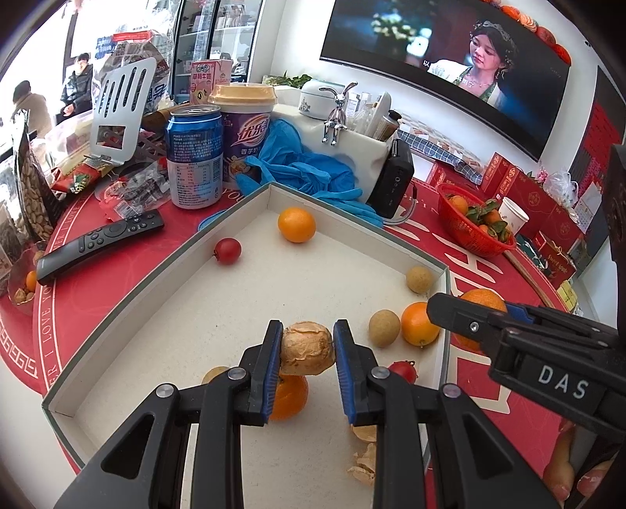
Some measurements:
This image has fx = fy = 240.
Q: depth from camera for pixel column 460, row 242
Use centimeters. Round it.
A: 31cm or so.
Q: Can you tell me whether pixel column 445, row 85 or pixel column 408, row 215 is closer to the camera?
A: The closer one is pixel column 408, row 215.
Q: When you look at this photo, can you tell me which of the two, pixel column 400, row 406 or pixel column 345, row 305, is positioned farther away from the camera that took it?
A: It would be pixel column 345, row 305.
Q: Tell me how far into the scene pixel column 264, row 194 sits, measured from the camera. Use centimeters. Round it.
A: Approximately 24cm.
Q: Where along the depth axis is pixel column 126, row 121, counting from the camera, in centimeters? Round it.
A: Its depth is about 18cm.
